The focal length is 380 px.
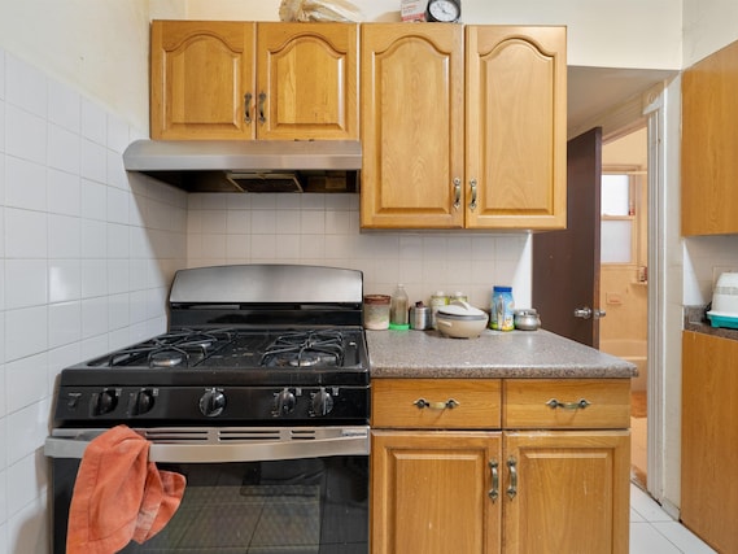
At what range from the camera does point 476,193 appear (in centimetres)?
144

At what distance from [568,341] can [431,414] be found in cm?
68

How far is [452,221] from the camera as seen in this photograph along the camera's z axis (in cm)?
145

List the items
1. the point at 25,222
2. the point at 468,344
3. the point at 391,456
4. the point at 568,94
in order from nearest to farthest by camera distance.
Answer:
1. the point at 25,222
2. the point at 391,456
3. the point at 468,344
4. the point at 568,94

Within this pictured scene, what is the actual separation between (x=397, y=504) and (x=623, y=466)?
66cm

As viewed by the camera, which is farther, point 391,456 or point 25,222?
point 391,456

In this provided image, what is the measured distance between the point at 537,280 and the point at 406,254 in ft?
4.05

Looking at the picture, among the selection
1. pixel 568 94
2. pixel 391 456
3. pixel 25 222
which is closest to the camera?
pixel 25 222

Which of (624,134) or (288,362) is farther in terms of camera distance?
(624,134)

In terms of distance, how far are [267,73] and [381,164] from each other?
0.54m

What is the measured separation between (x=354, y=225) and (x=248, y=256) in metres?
0.51

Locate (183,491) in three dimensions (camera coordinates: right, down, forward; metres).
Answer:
(-0.44, 0.51, 0.89)

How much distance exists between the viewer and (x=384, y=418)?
1098mm

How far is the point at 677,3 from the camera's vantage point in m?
1.79

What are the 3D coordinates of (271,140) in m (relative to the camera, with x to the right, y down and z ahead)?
(-0.34, -0.47, 1.30)

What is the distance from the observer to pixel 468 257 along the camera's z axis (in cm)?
178

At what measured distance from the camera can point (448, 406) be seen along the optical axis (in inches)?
43.5

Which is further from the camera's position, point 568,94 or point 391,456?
point 568,94

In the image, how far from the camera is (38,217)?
2.85 feet

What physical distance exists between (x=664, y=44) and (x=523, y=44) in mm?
858

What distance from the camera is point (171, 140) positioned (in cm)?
133

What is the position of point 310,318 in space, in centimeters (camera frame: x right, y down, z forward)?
(-25, 17, 159)

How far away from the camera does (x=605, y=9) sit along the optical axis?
5.78 ft
